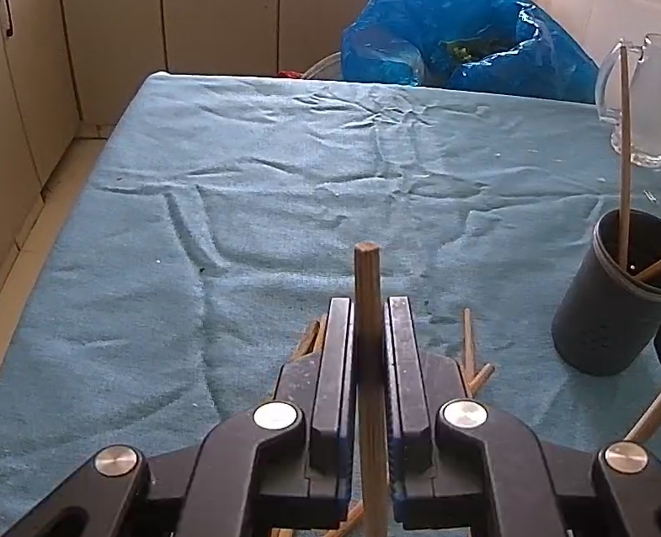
Q: Report the depth value at the spot at pixel column 82, row 473. Use cm.
A: 7.0 cm from the camera.
Q: How far into the scene is the spot at pixel column 6, row 292, counting from the camera (cm)?
A: It's 123.1 cm away.
Q: How much more depth does the spot at pixel column 38, row 13 have than the spot at pixel column 365, row 370 (cm)?
A: 109.4 cm farther.
Q: Which one's nearer, the spot at pixel column 107, row 66 or the spot at pixel column 106, row 350?
A: It looks like the spot at pixel column 106, row 350 is nearer.
Q: what is distance of the spot at pixel column 277, row 247 to the camera
Use cm.
A: I'd say 41.6 cm.
